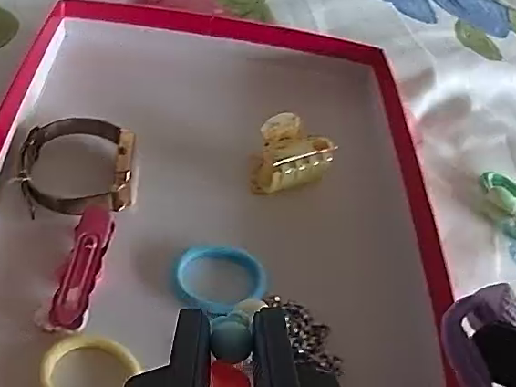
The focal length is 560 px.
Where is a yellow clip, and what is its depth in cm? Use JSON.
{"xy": [294, 157], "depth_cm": 27.6}
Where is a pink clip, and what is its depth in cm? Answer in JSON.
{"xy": [97, 223], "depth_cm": 23.8}
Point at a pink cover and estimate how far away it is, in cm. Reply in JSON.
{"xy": [72, 9], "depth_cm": 33.3}
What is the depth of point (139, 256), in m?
0.247
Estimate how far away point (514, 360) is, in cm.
14.9
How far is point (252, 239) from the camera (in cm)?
26.6
